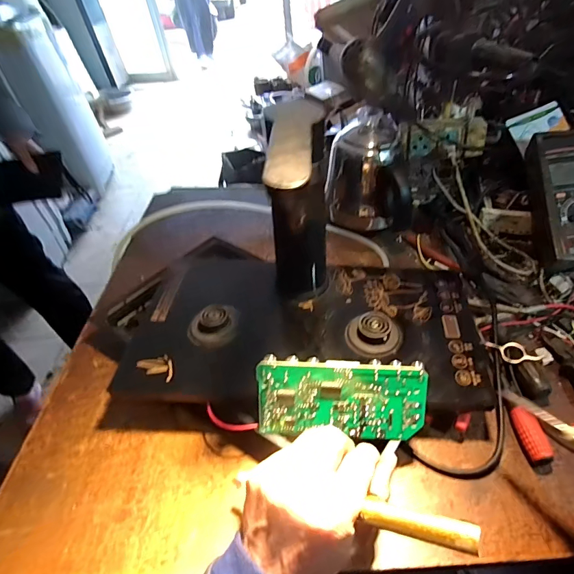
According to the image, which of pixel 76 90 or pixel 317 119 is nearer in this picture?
pixel 317 119

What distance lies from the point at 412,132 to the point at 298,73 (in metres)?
2.31

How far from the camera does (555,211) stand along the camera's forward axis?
49.9cm

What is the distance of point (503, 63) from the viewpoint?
502 millimetres

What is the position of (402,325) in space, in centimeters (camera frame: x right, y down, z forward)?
(13.2, 4.4, 41.6)

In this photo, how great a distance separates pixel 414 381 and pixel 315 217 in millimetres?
196

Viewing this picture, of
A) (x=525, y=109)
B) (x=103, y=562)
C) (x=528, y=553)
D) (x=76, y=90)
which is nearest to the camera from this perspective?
(x=528, y=553)

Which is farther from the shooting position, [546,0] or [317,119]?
[546,0]

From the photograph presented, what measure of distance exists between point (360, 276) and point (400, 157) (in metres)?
0.21

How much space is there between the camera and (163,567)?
1.038ft

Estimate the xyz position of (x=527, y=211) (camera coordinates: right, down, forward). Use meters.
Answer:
(0.378, -0.117, 0.565)

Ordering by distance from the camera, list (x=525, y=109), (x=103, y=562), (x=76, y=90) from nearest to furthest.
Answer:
(x=103, y=562), (x=525, y=109), (x=76, y=90)

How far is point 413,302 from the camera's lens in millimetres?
444

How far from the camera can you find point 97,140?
2408 millimetres

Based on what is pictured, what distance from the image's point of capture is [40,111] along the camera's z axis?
2006 mm

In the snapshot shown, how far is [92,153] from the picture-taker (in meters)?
2.32

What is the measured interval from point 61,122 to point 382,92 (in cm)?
196.9

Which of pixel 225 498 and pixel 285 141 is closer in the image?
pixel 285 141

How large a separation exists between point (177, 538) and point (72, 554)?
80 millimetres

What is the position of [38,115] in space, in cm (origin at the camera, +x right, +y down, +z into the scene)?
(-108.1, -75.9, 202.3)

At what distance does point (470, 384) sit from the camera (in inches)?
14.01

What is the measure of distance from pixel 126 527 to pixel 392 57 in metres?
0.62

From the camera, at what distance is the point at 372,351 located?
0.39m
